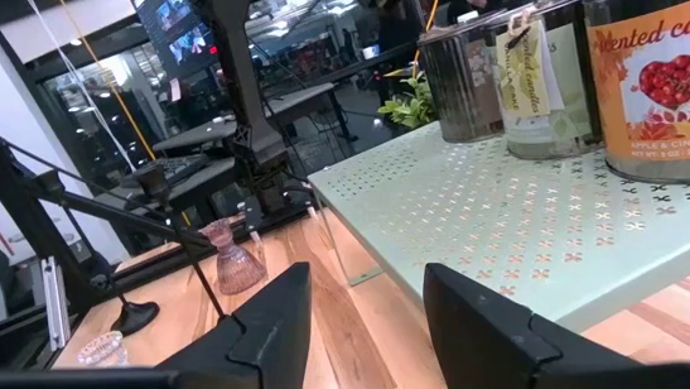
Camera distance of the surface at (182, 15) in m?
1.29

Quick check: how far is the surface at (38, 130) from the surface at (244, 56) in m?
3.00

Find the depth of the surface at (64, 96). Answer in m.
3.21

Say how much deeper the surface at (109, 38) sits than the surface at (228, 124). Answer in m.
2.01

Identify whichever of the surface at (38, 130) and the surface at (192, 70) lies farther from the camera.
surface at (38, 130)

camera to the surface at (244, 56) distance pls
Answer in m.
0.62

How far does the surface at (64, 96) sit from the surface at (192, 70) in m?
2.56

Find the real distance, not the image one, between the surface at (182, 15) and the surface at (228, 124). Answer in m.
0.39

